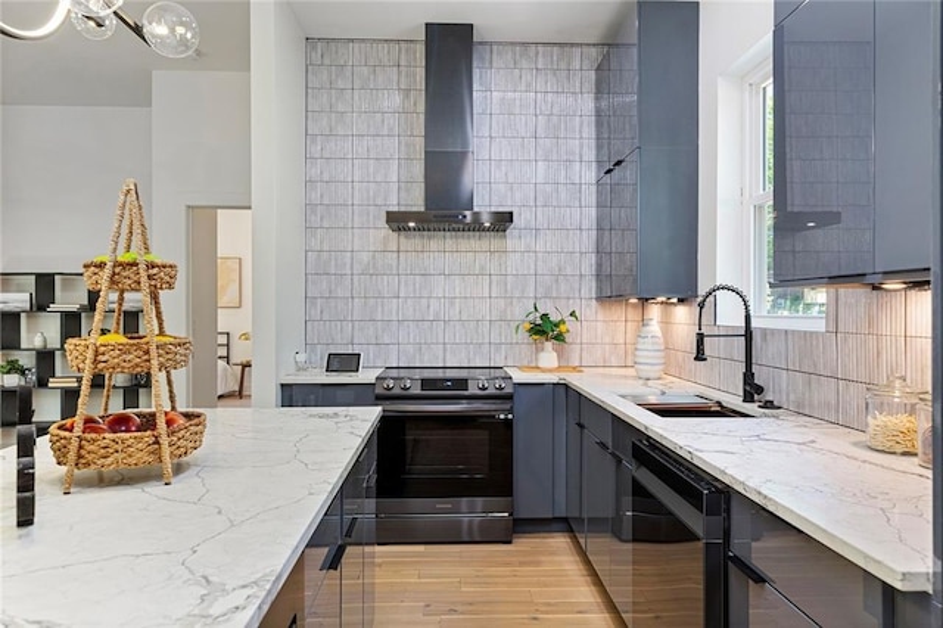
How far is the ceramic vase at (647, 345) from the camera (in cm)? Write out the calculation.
Edge pixels: (650, 317), (650, 380)
Actual size ≈ 32.3 cm
Size in the image = 380 - 317 = 63 px
Focal length ≈ 630 px
Distance = focal length * actual size / size in the image = 630 * 32.3 / 63 = 323.0 cm
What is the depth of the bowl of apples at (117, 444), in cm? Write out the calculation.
Edge pixels: (50, 448), (206, 431)
Actual size ≈ 31.4 cm
Size in the image = sqrt((206 - 50)^2 + (448 - 431)^2) = 157 px
Distance = focal length * actual size / size in the image = 630 * 31.4 / 157 = 126.0 cm
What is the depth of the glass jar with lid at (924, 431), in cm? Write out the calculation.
Edge pixels: (924, 393), (924, 467)
Actual size ≈ 17.4 cm
Size in the image = 467 - 393 = 74 px
Distance = focal length * actual size / size in the image = 630 * 17.4 / 74 = 148.1 cm
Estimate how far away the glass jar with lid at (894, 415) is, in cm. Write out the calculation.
Edge pixels: (895, 375), (895, 454)
Actual size ≈ 20.2 cm
Size in the image = 454 - 375 = 79 px
Distance = focal length * actual size / size in the image = 630 * 20.2 / 79 = 161.1 cm
